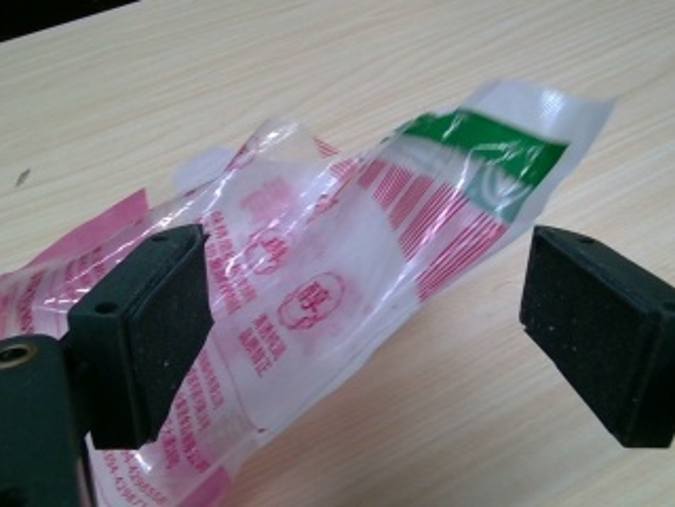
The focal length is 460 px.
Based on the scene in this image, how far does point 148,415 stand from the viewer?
0.234 ft

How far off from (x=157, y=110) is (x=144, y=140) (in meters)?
0.032

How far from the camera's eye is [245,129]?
28.2 centimetres

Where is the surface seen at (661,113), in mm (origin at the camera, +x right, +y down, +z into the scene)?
(178, -77, 250)

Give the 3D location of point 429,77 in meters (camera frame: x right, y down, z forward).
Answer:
(0.059, -0.114, 0.296)

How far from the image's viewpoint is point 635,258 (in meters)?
0.195

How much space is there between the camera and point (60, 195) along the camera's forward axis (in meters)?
0.263

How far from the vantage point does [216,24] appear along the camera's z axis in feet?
1.236

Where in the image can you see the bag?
(334, 254)

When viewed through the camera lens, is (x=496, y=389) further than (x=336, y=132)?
No

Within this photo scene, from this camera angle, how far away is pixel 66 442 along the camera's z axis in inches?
2.06

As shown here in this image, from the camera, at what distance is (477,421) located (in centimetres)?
16.1

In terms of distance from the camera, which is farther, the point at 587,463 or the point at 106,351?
the point at 587,463

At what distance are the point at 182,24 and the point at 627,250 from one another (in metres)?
0.370

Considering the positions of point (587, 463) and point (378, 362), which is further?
point (378, 362)

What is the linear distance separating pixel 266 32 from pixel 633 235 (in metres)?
0.294

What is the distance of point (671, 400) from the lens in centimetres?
6.7
